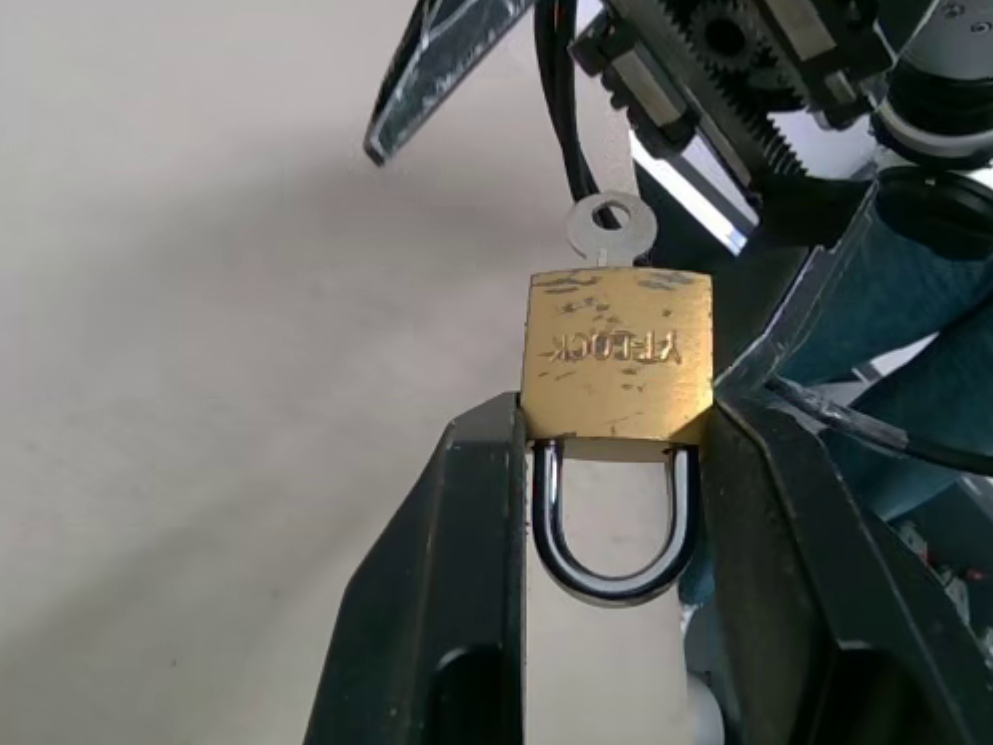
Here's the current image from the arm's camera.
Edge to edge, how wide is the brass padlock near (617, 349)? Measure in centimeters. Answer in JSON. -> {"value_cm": 2.3}
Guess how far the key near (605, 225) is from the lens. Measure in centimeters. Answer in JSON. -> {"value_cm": 11.5}
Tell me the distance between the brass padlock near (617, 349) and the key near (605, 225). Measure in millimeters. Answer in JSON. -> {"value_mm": 26}
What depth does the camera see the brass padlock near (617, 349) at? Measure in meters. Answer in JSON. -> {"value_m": 0.097}
